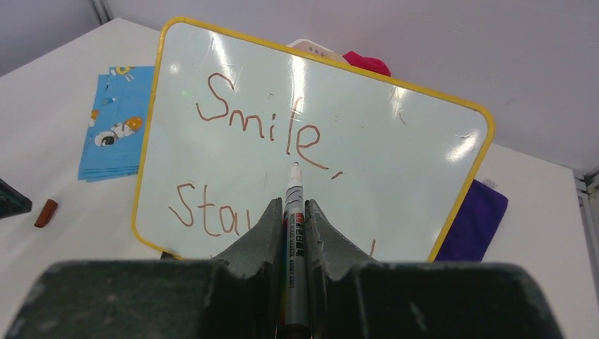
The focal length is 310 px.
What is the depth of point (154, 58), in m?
0.688
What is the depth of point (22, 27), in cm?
66.1
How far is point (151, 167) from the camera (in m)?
0.362
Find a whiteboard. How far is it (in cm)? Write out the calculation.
Location: (261, 106)
Opposite edges: (147, 126), (454, 216)
Span in pixels = √((454 - 147)² + (216 - 126)²) = 320 px
True span ≈ 34.3 cm
Depth = focal length × true span / span in pixels = 310 × 34.3 / 320 = 33.2 cm
